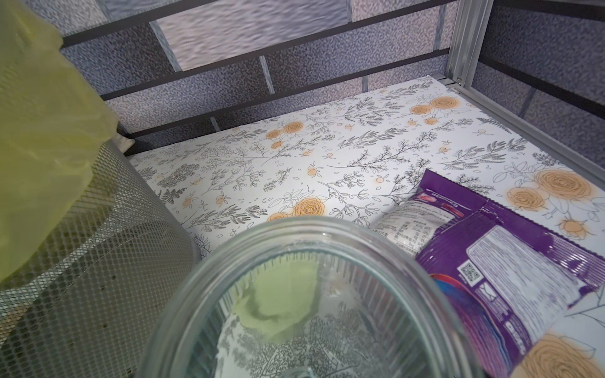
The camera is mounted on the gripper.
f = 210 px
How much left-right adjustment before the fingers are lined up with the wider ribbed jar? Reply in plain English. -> Approximately 31 mm right.
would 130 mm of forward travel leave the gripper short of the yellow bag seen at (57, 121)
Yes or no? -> no
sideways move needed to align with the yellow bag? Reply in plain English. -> 135 mm left.
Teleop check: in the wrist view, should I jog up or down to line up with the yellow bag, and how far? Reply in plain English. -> Moving 68 mm up aligns it.
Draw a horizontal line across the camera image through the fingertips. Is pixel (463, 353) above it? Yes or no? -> No.
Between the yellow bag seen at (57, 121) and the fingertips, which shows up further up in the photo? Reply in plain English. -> The yellow bag seen at (57, 121) is further up in the photo.
